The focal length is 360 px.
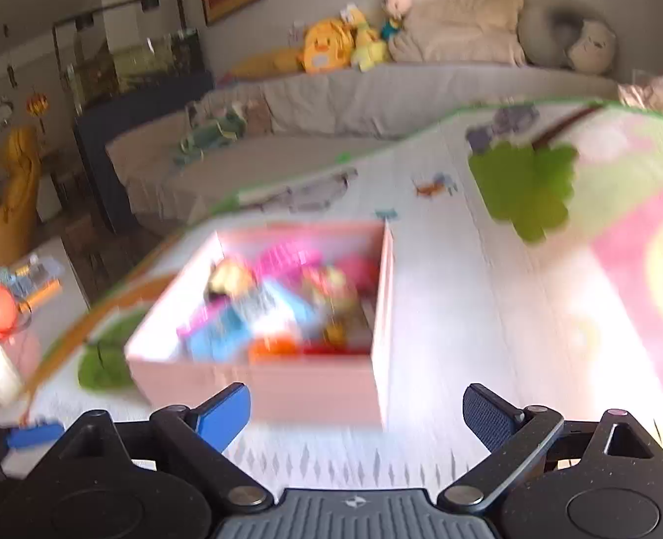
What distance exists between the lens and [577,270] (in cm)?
29.2

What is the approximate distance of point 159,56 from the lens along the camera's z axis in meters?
2.095

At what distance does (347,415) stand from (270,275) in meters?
0.148

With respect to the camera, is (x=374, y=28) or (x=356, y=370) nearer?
(x=356, y=370)

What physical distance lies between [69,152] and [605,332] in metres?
4.293

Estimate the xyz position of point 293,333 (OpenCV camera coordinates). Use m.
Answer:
(-0.029, 0.050, 0.281)

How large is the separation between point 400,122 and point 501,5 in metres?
0.565

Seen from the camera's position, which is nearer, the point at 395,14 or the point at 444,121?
the point at 444,121

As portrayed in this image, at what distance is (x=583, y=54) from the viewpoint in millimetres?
732

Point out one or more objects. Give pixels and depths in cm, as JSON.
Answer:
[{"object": "box", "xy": [272, 386], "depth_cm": 22.4}]

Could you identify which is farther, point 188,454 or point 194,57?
point 194,57

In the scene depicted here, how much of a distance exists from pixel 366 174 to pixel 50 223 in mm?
3898

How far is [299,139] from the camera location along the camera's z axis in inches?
58.03

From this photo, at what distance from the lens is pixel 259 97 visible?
5.376 feet

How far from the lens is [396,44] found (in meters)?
1.089

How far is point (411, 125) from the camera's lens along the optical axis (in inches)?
46.38

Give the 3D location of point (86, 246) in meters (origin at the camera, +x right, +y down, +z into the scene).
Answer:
(-1.377, -0.157, 1.724)

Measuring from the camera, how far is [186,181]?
4.220 feet
